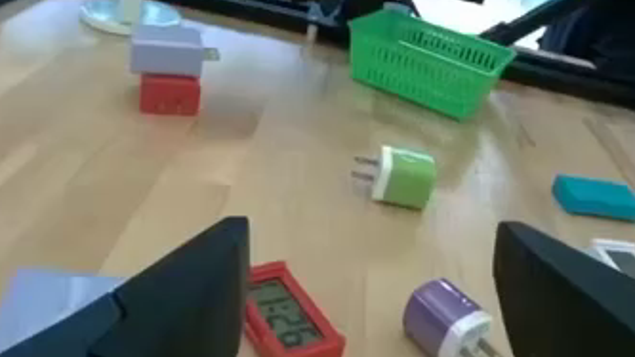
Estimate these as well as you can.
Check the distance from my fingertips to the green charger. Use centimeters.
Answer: Measured from the fingertips, the green charger is 32.1 cm away.
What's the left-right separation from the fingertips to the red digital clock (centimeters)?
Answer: The left/right displacement of the red digital clock relative to the tool tip is 1.8 cm to the left.
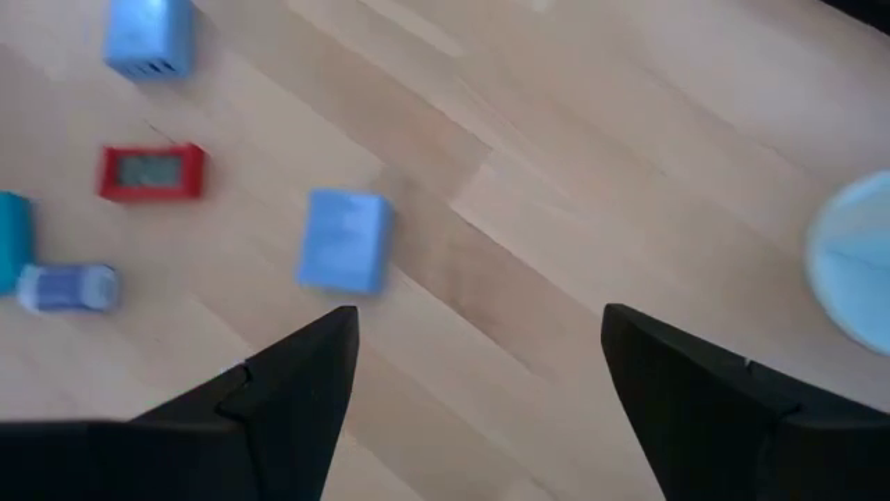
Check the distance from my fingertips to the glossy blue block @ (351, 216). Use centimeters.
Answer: Measured from the fingertips, the glossy blue block @ (351, 216) is 16.5 cm away.
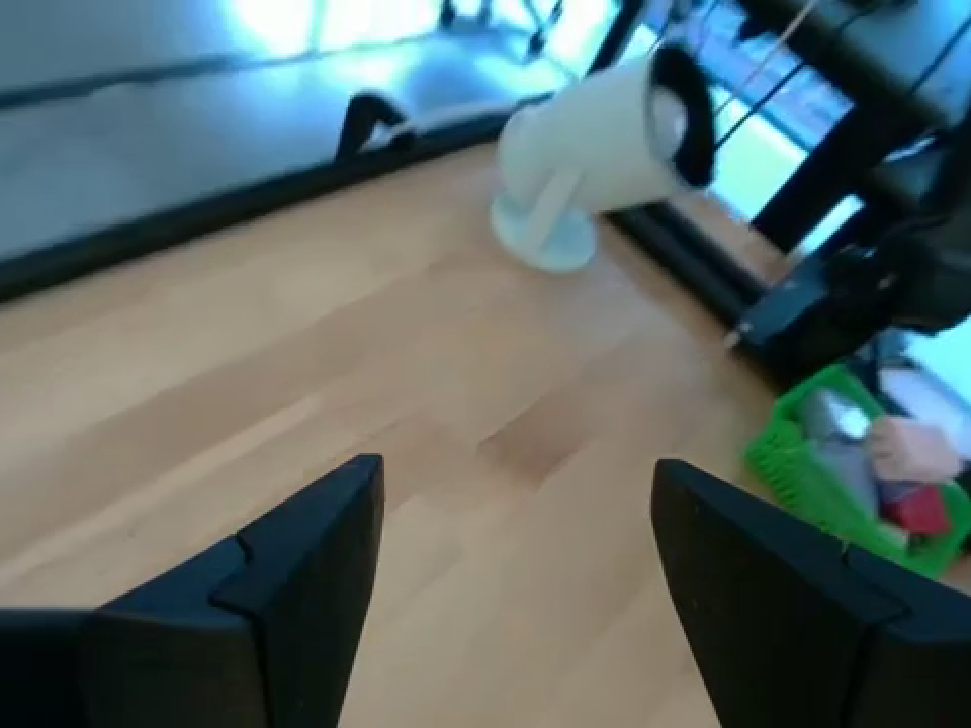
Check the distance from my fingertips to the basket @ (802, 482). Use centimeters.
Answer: Measured from the fingertips, the basket is 44.8 cm away.
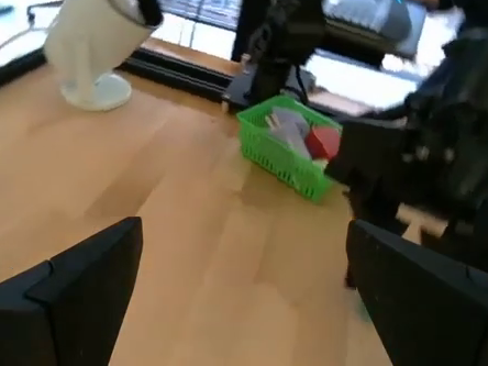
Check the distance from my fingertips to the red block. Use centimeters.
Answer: Measured from the fingertips, the red block is 37.7 cm away.
